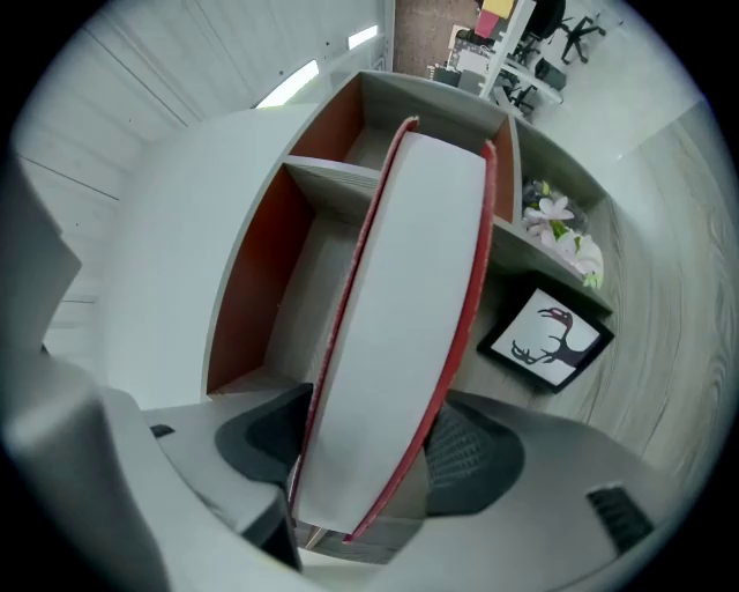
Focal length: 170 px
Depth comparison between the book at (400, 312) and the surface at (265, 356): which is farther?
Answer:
surface at (265, 356)
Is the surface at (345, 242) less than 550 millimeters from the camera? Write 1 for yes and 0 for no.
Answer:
1
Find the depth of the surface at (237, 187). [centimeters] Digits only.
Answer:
32.4
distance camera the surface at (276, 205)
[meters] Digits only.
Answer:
0.195
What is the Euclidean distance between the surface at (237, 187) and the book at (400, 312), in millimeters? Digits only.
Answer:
501
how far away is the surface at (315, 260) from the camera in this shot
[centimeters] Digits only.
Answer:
29.9
